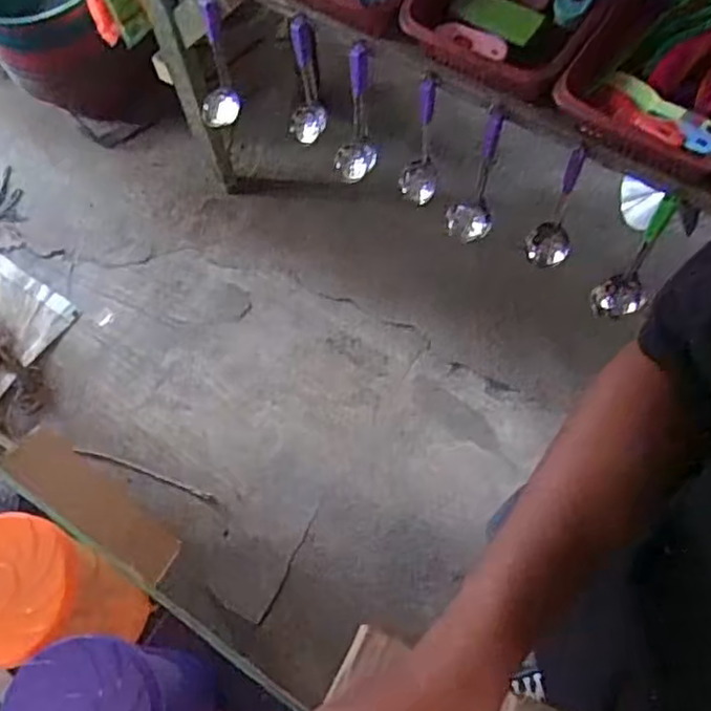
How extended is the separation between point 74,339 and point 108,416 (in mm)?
200

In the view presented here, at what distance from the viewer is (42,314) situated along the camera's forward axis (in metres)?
1.656

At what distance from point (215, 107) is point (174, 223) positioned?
48.7 centimetres

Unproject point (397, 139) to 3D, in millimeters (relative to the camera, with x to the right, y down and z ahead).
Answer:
(97, -493, 1616)

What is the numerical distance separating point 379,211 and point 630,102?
903mm

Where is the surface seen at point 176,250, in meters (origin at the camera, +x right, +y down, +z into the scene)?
(-0.439, -0.259, 1.735)

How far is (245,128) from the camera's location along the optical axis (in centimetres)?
179.6

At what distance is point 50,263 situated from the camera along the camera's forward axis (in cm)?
173.2

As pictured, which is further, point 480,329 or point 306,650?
point 480,329

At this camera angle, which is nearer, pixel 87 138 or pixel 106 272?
pixel 106 272

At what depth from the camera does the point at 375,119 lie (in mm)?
1543

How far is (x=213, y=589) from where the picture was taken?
53.57 inches

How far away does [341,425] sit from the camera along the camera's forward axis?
1.493 m

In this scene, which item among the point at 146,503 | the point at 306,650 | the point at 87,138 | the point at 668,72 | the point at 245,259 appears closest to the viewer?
the point at 668,72

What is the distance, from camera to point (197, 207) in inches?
68.72

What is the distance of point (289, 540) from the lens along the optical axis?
1415 millimetres

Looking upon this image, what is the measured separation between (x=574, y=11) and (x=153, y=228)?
1128 millimetres

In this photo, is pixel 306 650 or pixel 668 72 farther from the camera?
pixel 306 650

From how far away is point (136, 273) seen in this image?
1.717m

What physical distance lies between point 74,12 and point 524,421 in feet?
4.326

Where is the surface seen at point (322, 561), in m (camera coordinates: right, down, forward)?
(-0.066, 0.410, 1.406)

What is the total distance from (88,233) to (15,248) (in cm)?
19.1

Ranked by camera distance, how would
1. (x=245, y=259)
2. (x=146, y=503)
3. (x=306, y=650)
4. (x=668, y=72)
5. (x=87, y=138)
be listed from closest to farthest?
(x=668, y=72)
(x=306, y=650)
(x=146, y=503)
(x=245, y=259)
(x=87, y=138)
